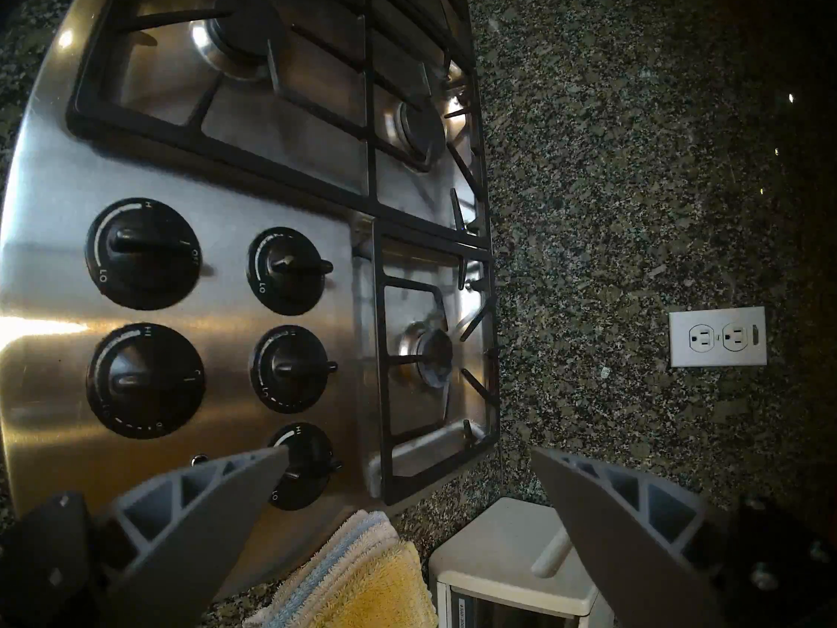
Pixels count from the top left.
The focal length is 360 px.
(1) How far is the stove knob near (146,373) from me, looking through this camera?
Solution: The depth of the stove knob near (146,373) is 19.6 cm.
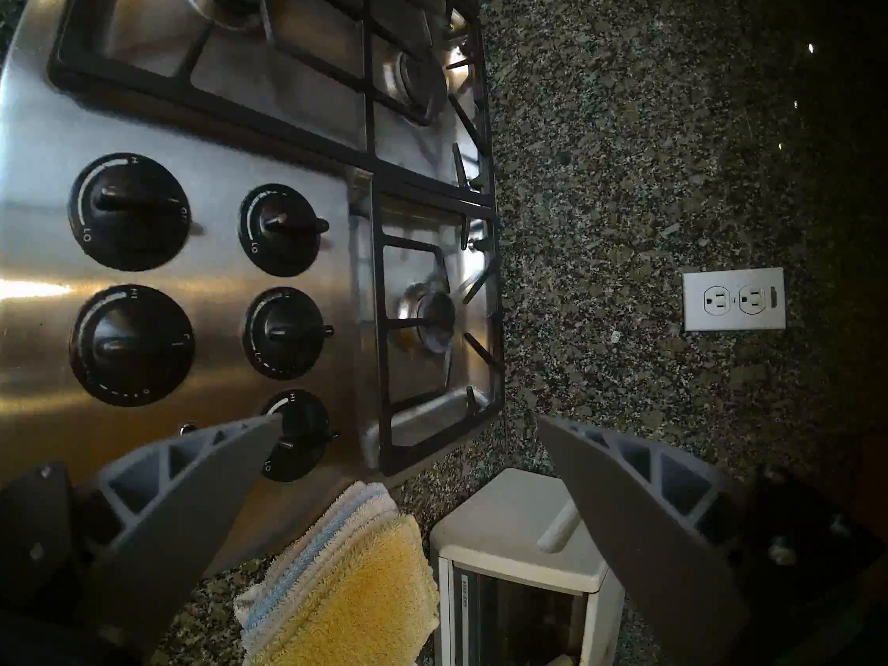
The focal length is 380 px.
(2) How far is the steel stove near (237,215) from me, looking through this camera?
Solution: The depth of the steel stove near (237,215) is 25.3 cm.
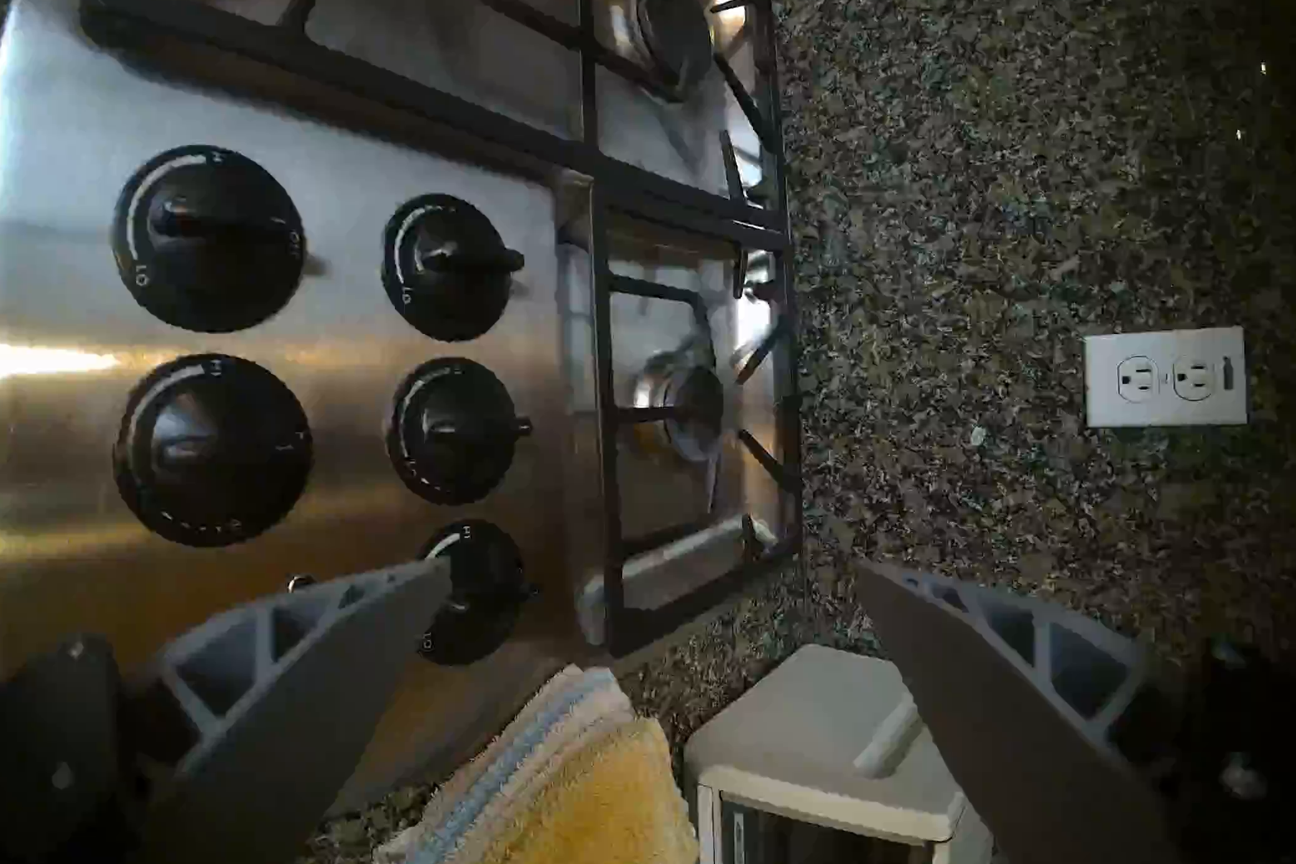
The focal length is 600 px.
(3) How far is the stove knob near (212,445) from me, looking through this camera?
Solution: The depth of the stove knob near (212,445) is 19.6 cm.
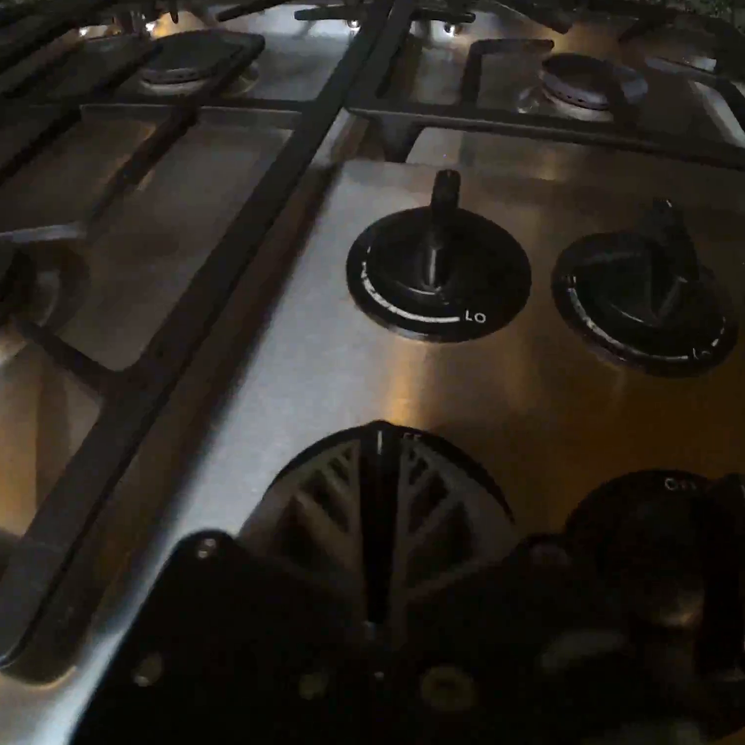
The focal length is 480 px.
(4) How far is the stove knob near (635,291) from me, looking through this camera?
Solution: The depth of the stove knob near (635,291) is 15.8 cm.
